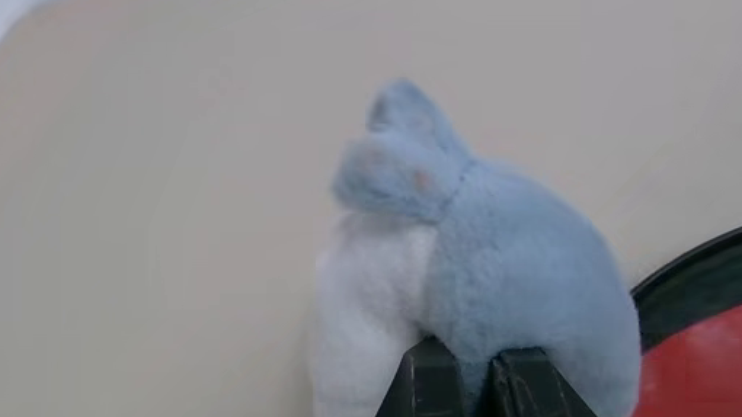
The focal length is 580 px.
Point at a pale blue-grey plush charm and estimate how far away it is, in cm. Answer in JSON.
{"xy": [453, 249], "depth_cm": 9.2}
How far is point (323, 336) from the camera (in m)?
0.109
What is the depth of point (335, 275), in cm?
10.5
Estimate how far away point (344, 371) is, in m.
0.106
